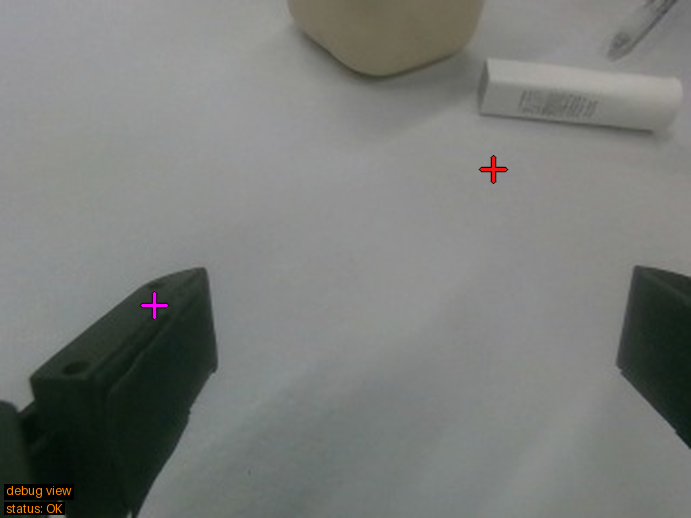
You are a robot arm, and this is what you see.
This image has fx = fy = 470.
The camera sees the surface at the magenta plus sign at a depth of 8.1 cm.
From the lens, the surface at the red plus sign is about 19.8 cm away.
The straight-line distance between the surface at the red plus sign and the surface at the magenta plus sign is 15.8 cm.
